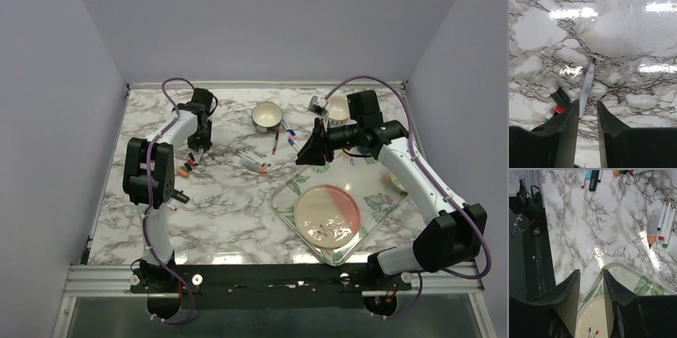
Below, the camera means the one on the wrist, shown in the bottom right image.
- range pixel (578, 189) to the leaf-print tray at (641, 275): 15 in
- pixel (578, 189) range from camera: 20 in
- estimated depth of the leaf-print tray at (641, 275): 13 in
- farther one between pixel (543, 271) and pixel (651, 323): pixel (543, 271)
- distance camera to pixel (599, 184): 19 in
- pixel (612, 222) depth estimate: 16 in
